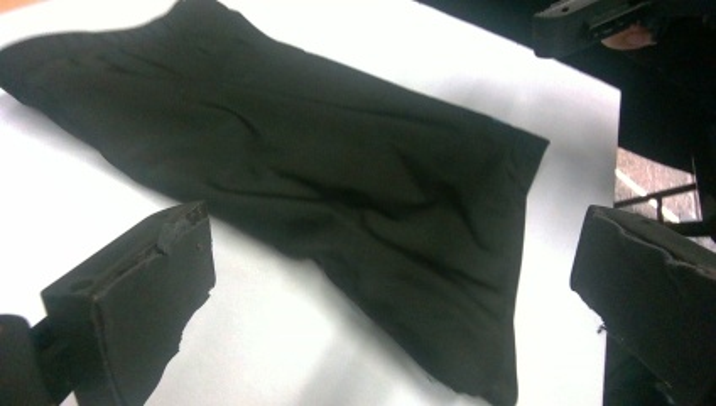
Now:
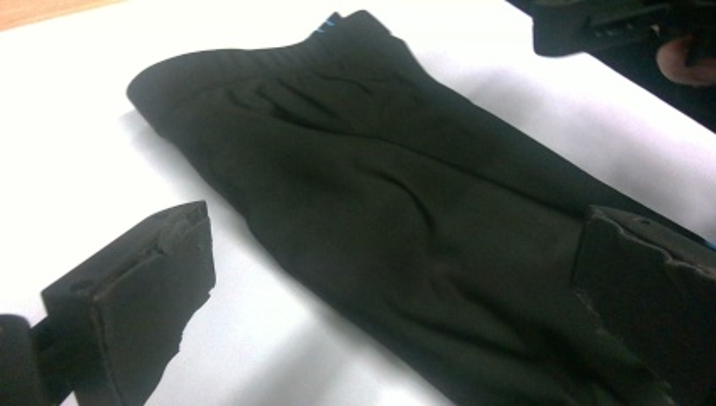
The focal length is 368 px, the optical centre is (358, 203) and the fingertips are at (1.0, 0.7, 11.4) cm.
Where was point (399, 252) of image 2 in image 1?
[226, 154]
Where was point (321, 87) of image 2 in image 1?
[163, 52]
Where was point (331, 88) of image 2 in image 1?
[172, 53]
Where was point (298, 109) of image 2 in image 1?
[139, 68]
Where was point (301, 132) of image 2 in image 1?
[141, 84]
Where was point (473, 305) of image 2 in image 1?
[285, 180]
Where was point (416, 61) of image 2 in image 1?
[253, 27]
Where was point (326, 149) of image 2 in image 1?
[163, 93]
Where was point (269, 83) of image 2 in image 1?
[111, 53]
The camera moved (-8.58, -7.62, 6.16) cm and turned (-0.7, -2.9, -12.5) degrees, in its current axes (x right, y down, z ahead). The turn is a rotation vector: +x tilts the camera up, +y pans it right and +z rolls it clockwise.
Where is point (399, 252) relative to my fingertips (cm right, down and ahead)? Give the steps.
In image 1: (226, 154)
Lens distortion: small
Corrected for the turn = (226, 154) rotated by (0.7, 2.9, 12.5) degrees = (260, 125)
Disparity in x = 260 - 399 = -139 px
Pixels from centre = 260 - 358 = -98 px
Depth = (focal length * move right - pixels from centre * move ahead) / disparity = (368 * (-8.58) - (-98) * 6.16) / (-139) = (-3157.44 - (-603.68)) / (-139) = -2553.76 / (-139) = 18.4 cm
Right of the camera = (x - centre x) * depth / focal length = (399 - 358) * 18.4 / 368 = 2.0 cm
Down from the camera = (y - centre y) * depth / focal length = (252 - 203) * 18.4 / 368 = 2.4 cm
Offset = (right, down, depth) - fingertips = (2.0, 2.4, 18.4) - (1.0, 0.7, 11.4) = (1.0, 1.7, 7.0) cm
Between the fingers? no
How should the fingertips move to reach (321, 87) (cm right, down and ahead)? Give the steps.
In image 1: (163, 52)
Lens distortion: small
Corrected for the turn = (163, 52) rotated by (0.7, 2.9, 12.5) degrees = (222, 14)
Disparity in x = 222 - 321 = -99 px
Pixels from centre = 222 - 358 = -136 px
Depth = (focal length * move right - pixels from centre * move ahead) / disparity = (368 * (-8.58) - (-136) * 6.16) / (-99) = (-3157.44 - (-837.76)) / (-99) = -2319.68 / (-99) = 23.4 cm
Right of the camera = (x - centre x) * depth / focal length = (321 - 358) * 23.4 / 368 = -2.4 cm
Down from the camera = (y - centre y) * depth / focal length = (87 - 203) * 23.4 / 368 = -7.4 cm
Offset = (right, down, depth) - fingertips = (-2.4, -7.4, 23.4) - (1.0, 0.7, 11.4) = (-3.4, -8.1, 12.0) cm
Between the fingers? no
